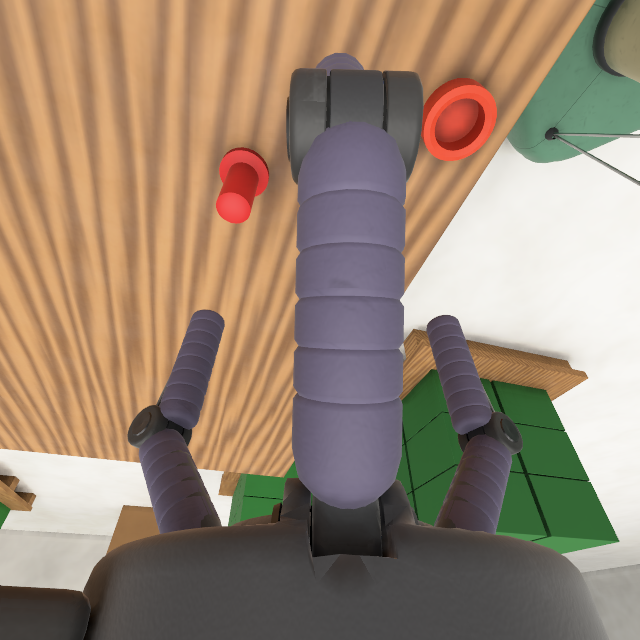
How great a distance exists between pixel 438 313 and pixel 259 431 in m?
1.127

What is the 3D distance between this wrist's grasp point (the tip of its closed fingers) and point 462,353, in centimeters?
6.0

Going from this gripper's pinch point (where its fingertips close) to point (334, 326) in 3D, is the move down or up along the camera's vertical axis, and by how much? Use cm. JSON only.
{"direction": "down", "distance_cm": 2.0}

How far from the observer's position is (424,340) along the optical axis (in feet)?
5.081

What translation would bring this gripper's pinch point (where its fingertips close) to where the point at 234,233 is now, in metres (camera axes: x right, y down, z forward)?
(-0.089, -0.068, 0.222)

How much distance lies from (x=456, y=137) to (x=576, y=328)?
1768mm

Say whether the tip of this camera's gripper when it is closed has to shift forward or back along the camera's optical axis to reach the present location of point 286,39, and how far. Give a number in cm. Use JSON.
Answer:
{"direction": "forward", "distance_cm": 10.7}

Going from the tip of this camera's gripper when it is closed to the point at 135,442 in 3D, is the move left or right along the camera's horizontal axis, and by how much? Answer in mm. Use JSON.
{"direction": "left", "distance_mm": 61}

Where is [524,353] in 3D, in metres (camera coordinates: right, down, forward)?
(1.040, 0.170, 1.775)

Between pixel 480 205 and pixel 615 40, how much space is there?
551mm

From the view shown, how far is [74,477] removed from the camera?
129.33 inches

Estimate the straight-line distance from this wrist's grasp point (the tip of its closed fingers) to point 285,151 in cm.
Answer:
20.5

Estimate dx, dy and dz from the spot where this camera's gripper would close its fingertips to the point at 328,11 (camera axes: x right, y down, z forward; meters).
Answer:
(0.002, -0.180, 0.096)

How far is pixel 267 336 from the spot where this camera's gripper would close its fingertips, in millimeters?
355

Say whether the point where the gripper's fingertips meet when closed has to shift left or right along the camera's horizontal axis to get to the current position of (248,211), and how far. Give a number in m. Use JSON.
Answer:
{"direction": "left", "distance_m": 0.058}

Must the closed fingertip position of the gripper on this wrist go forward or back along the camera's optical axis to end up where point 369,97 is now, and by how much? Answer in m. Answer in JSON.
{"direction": "back", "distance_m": 0.089}

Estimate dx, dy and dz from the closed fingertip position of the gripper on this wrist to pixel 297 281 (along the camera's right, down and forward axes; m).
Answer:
(-0.006, 0.015, -0.086)

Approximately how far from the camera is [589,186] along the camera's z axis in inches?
44.40

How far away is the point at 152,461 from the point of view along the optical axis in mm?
102

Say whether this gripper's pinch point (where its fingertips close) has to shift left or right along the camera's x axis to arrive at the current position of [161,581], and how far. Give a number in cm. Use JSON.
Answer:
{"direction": "left", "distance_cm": 2.0}
